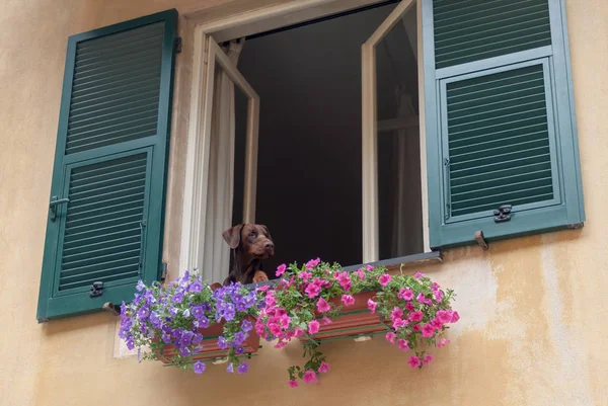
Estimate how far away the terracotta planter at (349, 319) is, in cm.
506.2
